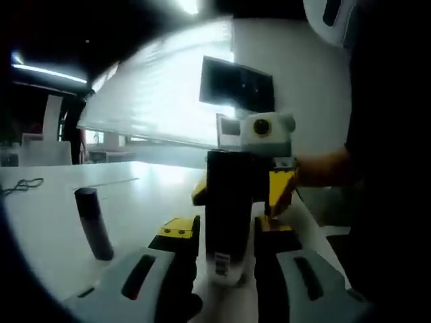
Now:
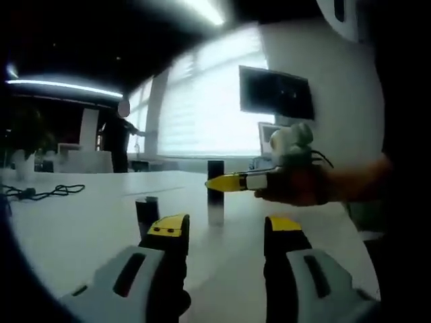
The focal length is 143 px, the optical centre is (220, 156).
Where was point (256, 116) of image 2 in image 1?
[215, 107]
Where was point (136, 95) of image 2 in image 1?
[99, 81]
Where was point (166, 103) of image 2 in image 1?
[127, 91]
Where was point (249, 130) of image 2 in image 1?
[207, 121]
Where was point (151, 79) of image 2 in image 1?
[116, 66]
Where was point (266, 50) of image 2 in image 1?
[235, 43]
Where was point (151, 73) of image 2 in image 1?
[116, 59]
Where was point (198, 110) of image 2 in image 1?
[158, 99]
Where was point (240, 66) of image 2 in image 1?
[205, 57]
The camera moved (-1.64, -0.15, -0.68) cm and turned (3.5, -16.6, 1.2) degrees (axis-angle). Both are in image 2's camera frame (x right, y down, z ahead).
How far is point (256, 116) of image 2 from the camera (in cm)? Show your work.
Match in image 1: (215, 107)
Lens distortion: small
Without the rotation = (215, 107) rotated by (-3.5, 16.6, -1.2) degrees = (256, 115)
Disparity in y = 115 − 116 = -1 px, too small to triangulate
Depth by eye ≈ 139.3 cm
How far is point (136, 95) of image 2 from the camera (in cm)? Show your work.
Match in image 1: (99, 81)
Lens distortion: too large to triangulate
Depth by eye ≈ 311.1 cm
